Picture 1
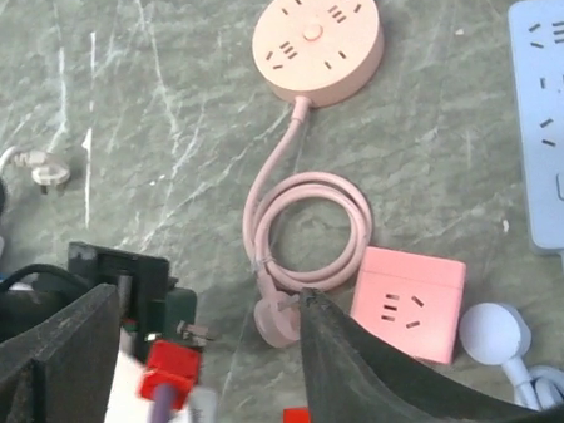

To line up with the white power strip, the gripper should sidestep right.
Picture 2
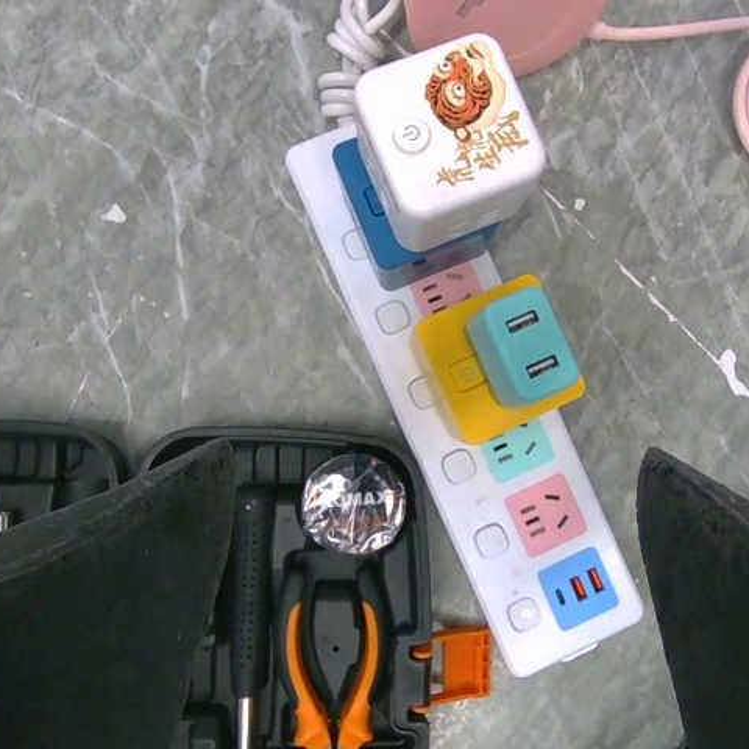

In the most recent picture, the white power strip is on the right.
